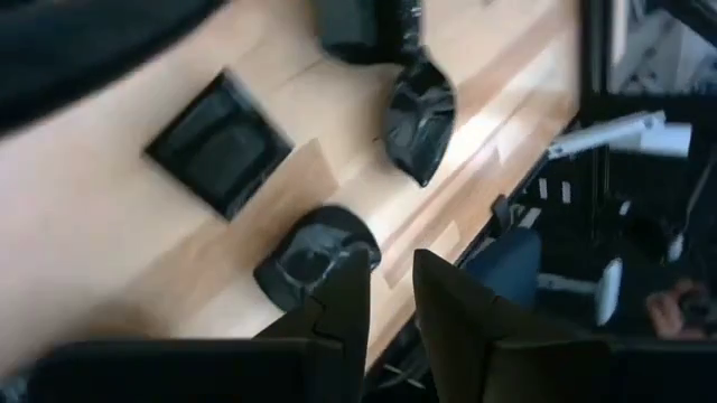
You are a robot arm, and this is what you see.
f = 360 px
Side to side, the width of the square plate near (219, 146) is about 6.0 cm.
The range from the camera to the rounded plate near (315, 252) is 25.0 cm.
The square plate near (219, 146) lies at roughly 20.5 cm from the camera.
